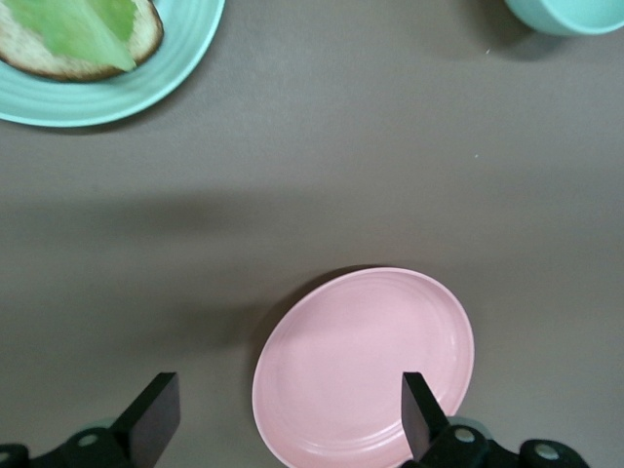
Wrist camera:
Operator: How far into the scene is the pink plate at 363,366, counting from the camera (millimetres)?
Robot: 337 millimetres.
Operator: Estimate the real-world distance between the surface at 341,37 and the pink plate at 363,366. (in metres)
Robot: 0.268 metres.
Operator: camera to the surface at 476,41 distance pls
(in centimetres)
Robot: 29.6 centimetres.
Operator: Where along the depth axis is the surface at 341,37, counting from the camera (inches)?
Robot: 10.6 inches.
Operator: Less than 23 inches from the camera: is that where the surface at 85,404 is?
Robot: Yes.
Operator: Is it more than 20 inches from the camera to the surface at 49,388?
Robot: No.
